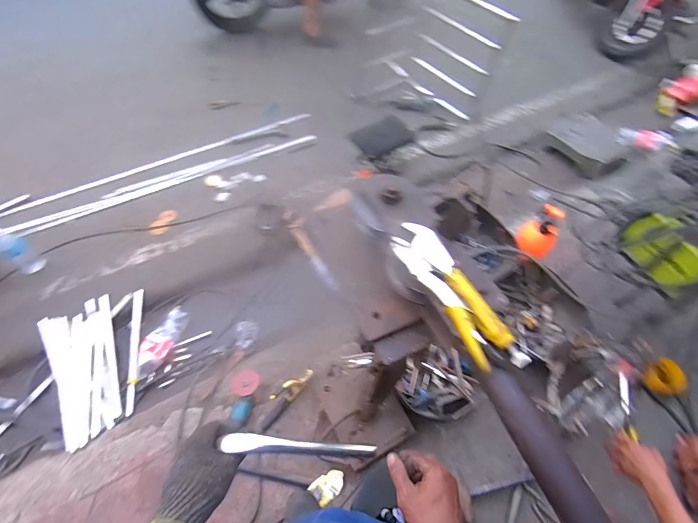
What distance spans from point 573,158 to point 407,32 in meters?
1.27

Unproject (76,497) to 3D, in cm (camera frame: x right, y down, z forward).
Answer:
(-85.7, 74.3, 115.2)

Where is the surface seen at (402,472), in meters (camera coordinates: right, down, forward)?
(0.070, 0.279, 0.484)

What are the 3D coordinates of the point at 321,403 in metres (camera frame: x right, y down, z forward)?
(-0.095, 0.496, 1.274)

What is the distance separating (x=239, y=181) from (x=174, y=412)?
1.17 metres

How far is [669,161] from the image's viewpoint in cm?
220.6

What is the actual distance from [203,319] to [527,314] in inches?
54.80

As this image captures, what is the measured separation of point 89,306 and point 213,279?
0.50 m

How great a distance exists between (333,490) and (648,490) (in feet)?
2.81

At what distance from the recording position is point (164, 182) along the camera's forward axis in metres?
1.93

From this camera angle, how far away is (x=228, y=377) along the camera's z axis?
1.40m

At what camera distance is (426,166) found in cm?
236.3

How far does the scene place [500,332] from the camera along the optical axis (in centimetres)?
44.6

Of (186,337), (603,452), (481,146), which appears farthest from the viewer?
(481,146)

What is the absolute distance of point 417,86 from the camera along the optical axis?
7.860 feet

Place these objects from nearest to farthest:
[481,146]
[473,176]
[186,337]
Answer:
1. [186,337]
2. [473,176]
3. [481,146]

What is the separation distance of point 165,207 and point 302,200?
696 millimetres

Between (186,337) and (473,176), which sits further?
(473,176)

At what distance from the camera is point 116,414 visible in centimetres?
136.3

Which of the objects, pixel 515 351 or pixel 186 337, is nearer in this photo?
pixel 515 351

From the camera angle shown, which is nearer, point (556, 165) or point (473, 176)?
point (473, 176)

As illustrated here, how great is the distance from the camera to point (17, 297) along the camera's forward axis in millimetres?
1573

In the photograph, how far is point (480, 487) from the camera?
1188 millimetres
